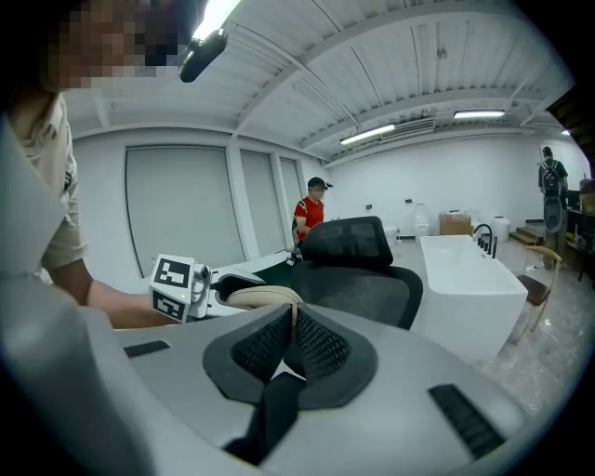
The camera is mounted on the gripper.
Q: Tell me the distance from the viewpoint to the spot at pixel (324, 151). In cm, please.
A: From the viewpoint of this photo, the spot at pixel (324, 151) is 371.8 centimeters away.
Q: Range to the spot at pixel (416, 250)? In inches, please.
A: The spot at pixel (416, 250) appears at a camera distance of 100.7 inches.
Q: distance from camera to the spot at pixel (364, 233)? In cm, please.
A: Measured from the camera, the spot at pixel (364, 233) is 45.6 centimeters away.
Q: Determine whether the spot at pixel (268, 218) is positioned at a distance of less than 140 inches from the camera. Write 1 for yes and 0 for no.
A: 1
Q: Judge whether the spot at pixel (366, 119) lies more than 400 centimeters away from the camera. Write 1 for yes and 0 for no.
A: 0
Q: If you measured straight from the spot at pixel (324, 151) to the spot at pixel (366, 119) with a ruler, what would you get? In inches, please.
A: The Euclidean distance from the spot at pixel (324, 151) to the spot at pixel (366, 119) measures 69.3 inches.
